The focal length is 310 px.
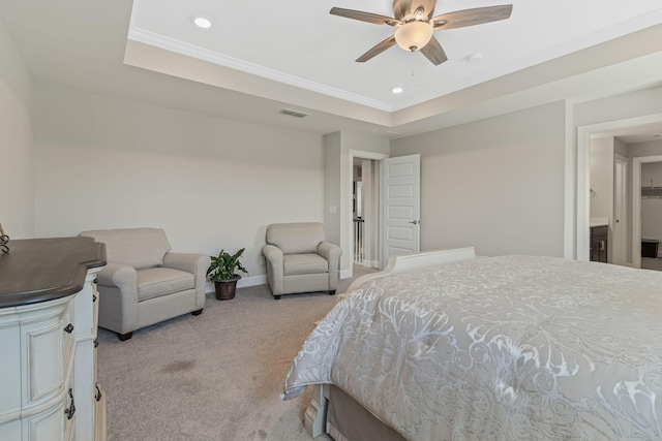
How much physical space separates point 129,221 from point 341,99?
3.02 m

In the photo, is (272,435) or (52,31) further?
(52,31)

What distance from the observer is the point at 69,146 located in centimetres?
325

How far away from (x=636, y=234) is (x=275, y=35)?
267 inches

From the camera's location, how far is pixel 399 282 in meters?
1.44

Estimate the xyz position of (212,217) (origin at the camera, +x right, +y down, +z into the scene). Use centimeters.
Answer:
(-161, -4, 419)

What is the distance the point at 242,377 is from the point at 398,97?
12.6 feet

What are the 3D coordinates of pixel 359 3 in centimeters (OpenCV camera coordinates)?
(21, -163, 231)

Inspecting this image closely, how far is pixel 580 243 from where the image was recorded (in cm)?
351

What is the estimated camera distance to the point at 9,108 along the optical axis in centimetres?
218

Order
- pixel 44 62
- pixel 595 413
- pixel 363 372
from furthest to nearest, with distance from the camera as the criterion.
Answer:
1. pixel 44 62
2. pixel 363 372
3. pixel 595 413

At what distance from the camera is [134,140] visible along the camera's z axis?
11.9 ft

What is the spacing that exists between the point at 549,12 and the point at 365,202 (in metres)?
4.09

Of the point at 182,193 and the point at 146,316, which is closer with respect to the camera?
the point at 146,316

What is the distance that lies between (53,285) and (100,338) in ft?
8.72

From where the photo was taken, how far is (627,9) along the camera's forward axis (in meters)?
2.39

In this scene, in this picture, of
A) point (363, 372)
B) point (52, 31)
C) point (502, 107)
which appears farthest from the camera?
point (502, 107)

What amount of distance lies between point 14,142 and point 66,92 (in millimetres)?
1229

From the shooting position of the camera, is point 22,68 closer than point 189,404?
No

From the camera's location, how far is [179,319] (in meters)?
3.16

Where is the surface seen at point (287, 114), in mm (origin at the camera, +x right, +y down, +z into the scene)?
(-572, -1386, 4012)

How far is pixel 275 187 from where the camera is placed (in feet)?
15.5

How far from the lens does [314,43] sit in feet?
9.39
